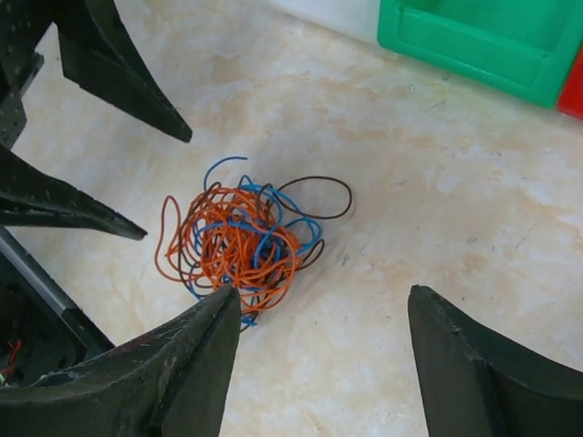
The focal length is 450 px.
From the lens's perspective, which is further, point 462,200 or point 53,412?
point 462,200

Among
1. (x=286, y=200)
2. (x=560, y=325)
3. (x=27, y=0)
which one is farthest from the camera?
(x=286, y=200)

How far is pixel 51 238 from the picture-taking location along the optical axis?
1.467 ft

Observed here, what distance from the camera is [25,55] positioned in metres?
0.22

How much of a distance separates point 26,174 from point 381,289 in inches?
8.00

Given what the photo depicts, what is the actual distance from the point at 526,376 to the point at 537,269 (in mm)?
209

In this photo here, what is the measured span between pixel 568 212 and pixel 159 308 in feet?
1.00

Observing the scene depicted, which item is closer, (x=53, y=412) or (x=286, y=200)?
(x=53, y=412)

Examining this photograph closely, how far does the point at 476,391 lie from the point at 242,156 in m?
0.31

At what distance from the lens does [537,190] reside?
258 millimetres

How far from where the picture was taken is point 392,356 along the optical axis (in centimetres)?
27.7

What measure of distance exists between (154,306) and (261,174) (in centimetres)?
13.8

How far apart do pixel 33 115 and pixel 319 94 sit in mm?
330

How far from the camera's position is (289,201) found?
1.098ft

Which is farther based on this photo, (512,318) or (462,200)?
(462,200)

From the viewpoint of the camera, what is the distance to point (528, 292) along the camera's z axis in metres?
0.25

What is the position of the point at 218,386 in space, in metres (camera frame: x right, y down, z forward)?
(-0.019, 0.045, 0.121)

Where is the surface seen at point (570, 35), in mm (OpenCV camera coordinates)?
(140, -92, 213)

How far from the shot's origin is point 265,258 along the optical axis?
0.947 ft

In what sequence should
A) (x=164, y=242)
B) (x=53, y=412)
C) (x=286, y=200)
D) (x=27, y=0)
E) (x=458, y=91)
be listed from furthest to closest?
(x=164, y=242)
(x=286, y=200)
(x=458, y=91)
(x=27, y=0)
(x=53, y=412)

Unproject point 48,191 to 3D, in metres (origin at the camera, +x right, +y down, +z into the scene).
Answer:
(-0.109, -0.012, 0.214)

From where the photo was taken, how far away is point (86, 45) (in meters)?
0.23

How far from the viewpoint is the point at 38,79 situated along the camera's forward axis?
0.51 metres
